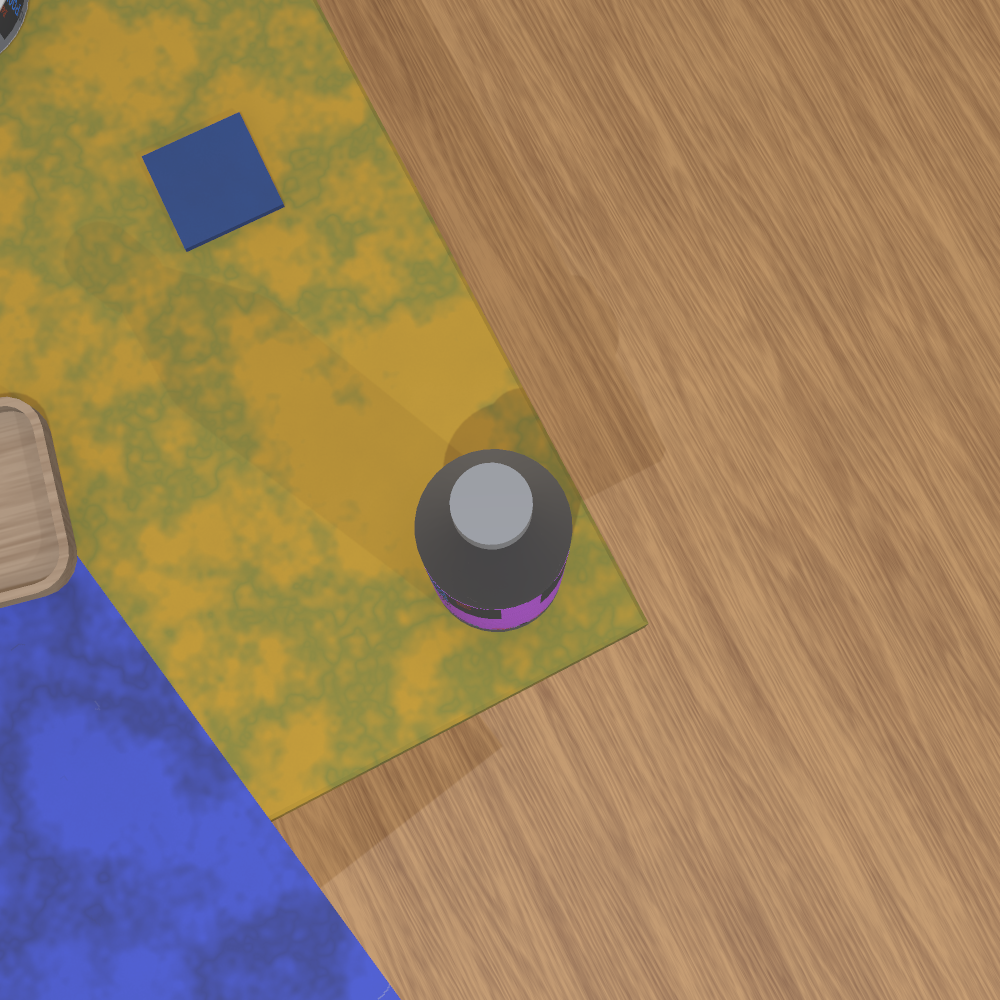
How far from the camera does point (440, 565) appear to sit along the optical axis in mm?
616

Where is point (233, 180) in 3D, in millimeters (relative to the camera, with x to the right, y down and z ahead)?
(-132, -158, 786)

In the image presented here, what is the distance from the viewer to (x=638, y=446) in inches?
62.07

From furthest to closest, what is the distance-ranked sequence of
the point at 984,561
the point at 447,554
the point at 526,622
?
the point at 984,561
the point at 526,622
the point at 447,554

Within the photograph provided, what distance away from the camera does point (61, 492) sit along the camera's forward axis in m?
0.760

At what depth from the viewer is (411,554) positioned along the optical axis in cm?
75.9

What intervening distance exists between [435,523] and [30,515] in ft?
0.821

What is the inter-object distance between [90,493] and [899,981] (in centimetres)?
103.0

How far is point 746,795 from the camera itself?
4.989 ft

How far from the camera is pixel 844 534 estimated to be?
1.560 metres

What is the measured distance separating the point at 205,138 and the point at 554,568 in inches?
12.36

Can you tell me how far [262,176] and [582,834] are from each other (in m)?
0.895

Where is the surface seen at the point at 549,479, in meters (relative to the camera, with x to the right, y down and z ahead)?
(0.019, -0.008, 0.626)

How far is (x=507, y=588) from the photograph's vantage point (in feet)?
2.016

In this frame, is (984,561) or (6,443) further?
(984,561)

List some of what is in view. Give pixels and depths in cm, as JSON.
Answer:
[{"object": "tile", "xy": [213, 182], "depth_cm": 78.6}]

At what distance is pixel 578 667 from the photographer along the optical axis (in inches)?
60.70

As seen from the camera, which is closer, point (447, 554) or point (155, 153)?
point (447, 554)
